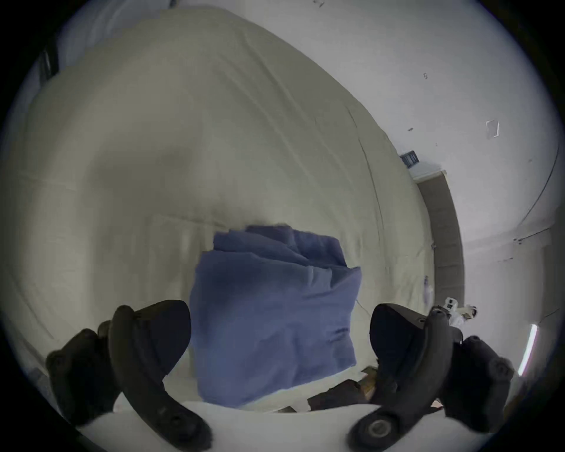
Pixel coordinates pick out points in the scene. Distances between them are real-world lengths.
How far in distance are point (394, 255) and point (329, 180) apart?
1.124 ft

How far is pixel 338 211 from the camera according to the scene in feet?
0.928

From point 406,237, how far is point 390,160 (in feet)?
1.272

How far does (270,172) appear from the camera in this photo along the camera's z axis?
8.35 inches

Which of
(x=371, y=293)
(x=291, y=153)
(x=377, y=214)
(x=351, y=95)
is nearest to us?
(x=291, y=153)

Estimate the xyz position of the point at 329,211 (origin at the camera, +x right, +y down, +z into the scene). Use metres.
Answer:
(0.077, -0.025, 0.267)

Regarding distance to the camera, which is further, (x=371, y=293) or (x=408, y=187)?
(x=408, y=187)

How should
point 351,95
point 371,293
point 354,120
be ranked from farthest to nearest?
point 351,95, point 354,120, point 371,293

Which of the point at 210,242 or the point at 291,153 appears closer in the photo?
the point at 210,242

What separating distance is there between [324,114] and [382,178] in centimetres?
30.7

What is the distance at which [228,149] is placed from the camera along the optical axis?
18.1 cm

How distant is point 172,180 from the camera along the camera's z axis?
14.0cm

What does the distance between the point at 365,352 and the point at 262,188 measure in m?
0.406

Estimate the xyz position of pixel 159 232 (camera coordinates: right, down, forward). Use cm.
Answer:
(-11.4, 0.5, 12.6)

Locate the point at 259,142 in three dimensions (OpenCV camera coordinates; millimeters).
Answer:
(-32, -115, 210)

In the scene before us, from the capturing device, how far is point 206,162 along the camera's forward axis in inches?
6.44

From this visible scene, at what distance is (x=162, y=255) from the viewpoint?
125mm

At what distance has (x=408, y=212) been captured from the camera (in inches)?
26.73

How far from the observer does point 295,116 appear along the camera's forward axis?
271 millimetres

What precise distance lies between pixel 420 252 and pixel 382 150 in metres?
0.588

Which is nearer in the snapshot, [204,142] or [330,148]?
[204,142]

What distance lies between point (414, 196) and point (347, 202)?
103.0cm

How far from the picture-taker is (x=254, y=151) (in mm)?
203
